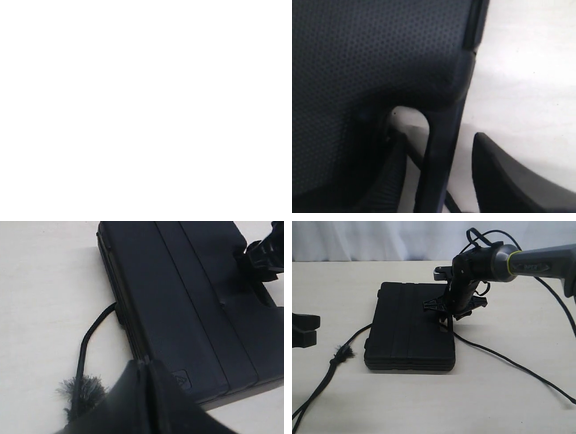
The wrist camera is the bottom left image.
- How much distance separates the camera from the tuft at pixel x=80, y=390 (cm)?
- 29.8 centimetres.
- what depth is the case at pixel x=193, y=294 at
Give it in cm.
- 32.5 centimetres.
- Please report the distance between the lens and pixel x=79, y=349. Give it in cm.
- 33.3 centimetres.
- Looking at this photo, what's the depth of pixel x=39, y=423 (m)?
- 0.283 metres.
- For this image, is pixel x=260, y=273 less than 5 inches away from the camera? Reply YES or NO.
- NO.
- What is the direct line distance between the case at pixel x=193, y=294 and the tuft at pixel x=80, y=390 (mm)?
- 171 millimetres.
